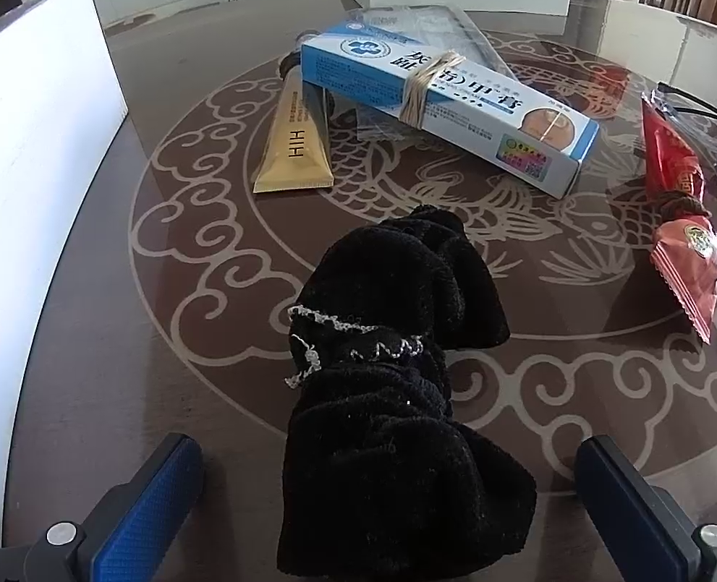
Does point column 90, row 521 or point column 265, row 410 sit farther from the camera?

Point column 265, row 410.

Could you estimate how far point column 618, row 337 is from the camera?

Approximately 0.131 m.

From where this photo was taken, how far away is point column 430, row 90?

Approximately 0.175 m.

